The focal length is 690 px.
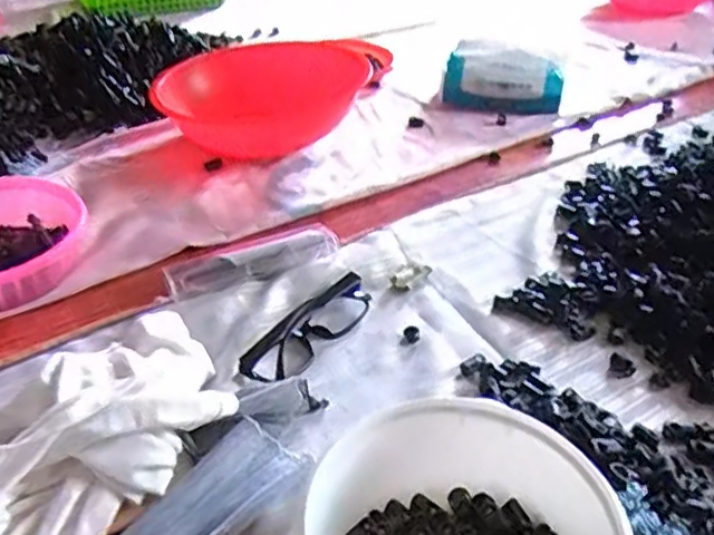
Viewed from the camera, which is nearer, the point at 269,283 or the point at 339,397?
the point at 339,397

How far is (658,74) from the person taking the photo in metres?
1.023

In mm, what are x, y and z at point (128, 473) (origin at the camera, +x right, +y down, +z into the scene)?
(-137, 123, 414)

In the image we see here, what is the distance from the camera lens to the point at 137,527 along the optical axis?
1.353 ft

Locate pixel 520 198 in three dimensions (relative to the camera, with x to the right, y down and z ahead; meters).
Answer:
(0.174, -0.073, 0.736)

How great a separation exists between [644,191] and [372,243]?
0.277m

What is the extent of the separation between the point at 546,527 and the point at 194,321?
12.61 inches

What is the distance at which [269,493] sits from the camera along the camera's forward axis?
0.427 m

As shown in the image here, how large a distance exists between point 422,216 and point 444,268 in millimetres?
87

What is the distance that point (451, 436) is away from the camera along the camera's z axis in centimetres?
41.6

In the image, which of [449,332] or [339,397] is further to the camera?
[449,332]

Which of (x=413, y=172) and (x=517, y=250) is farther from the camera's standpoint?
(x=413, y=172)

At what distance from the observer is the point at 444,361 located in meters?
0.536

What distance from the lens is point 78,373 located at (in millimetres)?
464

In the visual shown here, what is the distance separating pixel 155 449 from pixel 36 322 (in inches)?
10.45

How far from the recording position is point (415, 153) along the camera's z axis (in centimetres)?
83.6

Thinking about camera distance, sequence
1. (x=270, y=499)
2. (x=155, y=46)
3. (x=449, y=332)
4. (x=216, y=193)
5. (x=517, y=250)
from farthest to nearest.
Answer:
(x=155, y=46) → (x=216, y=193) → (x=517, y=250) → (x=449, y=332) → (x=270, y=499)

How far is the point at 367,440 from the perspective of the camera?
0.395m

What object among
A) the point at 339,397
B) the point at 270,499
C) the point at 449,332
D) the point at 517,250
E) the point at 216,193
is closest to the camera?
the point at 270,499

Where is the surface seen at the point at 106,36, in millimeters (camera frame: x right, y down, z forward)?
(-372, -344, 1027)

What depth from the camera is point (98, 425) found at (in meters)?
0.417

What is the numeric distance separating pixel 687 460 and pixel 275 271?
35.6 cm

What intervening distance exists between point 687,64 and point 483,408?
87.1 cm
